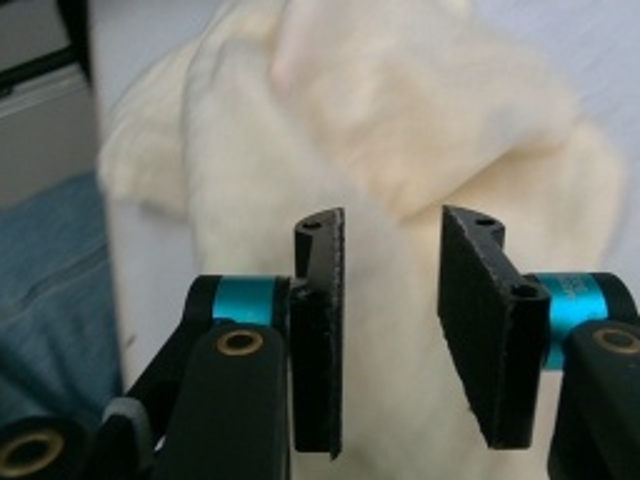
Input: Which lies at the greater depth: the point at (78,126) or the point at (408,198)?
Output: the point at (78,126)
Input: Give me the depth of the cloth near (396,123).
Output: 19.0 cm
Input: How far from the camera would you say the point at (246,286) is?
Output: 8.4 cm
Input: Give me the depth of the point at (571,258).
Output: 16.3 cm
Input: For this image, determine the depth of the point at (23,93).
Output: 136.8 cm
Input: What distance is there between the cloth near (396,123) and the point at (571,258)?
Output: 7.3 cm
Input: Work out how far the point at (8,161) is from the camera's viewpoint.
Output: 125.4 cm
